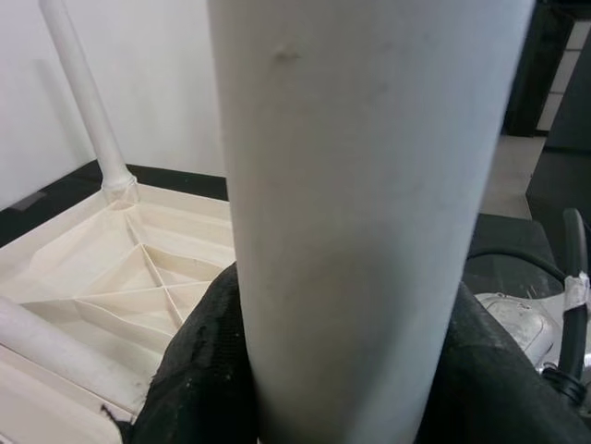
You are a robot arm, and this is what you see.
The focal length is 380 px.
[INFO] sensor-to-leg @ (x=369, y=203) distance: 5.3 centimeters
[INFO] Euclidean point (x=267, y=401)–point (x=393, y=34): 5.7 centimeters
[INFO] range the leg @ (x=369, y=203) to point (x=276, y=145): 1.5 centimeters
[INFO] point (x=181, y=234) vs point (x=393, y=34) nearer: point (x=393, y=34)
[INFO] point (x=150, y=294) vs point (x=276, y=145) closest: point (x=276, y=145)
